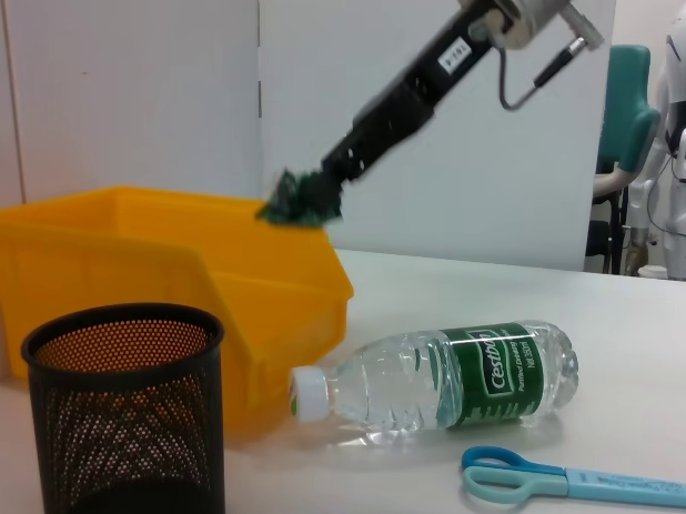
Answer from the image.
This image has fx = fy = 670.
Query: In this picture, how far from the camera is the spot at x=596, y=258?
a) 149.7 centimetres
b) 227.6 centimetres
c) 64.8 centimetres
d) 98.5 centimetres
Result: b) 227.6 centimetres
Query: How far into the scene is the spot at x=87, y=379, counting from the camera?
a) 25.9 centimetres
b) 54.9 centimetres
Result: a) 25.9 centimetres
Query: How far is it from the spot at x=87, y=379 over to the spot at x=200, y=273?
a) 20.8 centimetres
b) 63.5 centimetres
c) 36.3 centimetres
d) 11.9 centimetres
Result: d) 11.9 centimetres
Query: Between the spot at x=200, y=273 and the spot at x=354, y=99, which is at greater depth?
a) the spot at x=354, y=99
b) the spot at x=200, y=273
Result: a) the spot at x=354, y=99
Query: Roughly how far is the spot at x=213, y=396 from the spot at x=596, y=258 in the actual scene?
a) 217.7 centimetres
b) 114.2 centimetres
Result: a) 217.7 centimetres
